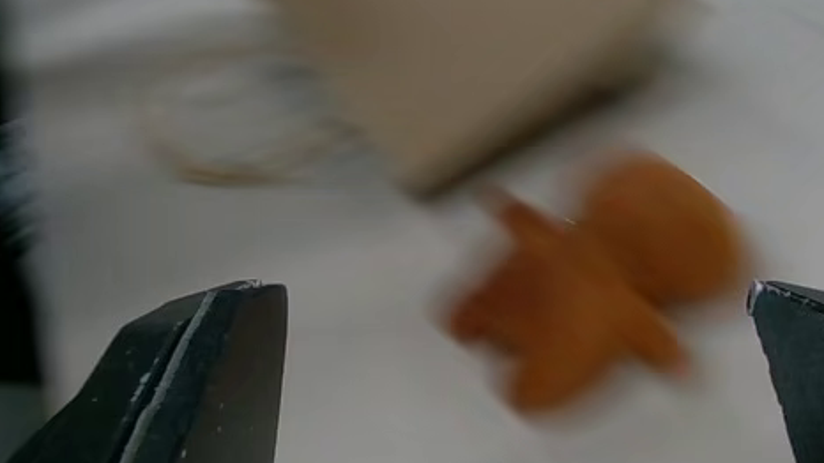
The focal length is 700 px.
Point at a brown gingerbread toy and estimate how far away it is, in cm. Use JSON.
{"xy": [570, 303], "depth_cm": 21.8}
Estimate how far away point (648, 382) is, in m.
0.226
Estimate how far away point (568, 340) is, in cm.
21.4
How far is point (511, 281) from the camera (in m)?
0.235
